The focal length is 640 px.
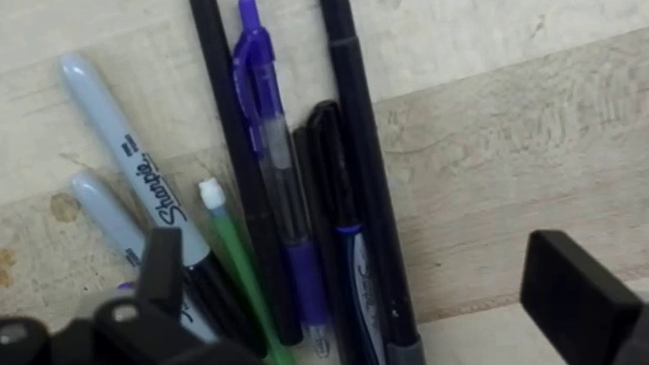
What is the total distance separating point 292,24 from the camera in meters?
0.209

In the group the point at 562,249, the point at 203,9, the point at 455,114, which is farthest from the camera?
the point at 455,114

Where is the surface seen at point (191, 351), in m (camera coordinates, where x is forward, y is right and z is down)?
(0.095, -0.020, 0.026)

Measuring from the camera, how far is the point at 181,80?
0.214m

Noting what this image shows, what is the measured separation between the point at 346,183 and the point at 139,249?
0.261 ft

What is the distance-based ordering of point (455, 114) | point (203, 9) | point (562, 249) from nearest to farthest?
point (562, 249)
point (203, 9)
point (455, 114)

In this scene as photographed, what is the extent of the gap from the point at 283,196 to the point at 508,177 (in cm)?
7.9

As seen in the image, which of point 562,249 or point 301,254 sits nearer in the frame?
point 562,249

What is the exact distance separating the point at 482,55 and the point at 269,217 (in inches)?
3.51

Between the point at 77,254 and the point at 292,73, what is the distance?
110mm

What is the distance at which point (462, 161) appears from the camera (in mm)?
231

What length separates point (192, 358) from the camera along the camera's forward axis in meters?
0.093

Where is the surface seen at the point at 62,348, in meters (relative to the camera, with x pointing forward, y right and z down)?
(0.107, -0.046, 0.029)

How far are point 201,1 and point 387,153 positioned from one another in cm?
8.2

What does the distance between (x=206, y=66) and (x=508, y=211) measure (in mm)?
119

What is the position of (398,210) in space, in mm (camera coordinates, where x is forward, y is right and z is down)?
(237, 26, 10)

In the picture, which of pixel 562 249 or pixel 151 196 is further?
pixel 151 196

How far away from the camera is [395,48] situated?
214 millimetres

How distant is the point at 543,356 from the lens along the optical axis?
26.5cm

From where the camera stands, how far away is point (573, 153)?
0.761ft

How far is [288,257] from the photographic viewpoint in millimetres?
233

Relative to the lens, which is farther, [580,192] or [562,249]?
[580,192]

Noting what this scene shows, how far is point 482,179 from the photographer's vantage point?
234mm
